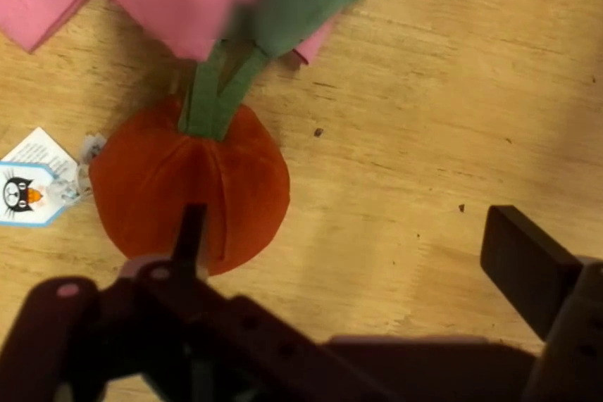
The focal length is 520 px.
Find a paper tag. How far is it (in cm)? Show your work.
Location: (5, 198)
Edge pixels: (9, 224), (13, 162)
Size in pixels = √((13 - 9)² + (224 - 162)²) = 62 px
True size ≈ 3.2 cm
Distance from the camera = focal length · true size / size in pixels = 520 · 3.2 / 62 = 26.8 cm
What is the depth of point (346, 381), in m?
0.07
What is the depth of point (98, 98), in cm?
24.7
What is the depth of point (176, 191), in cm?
19.6
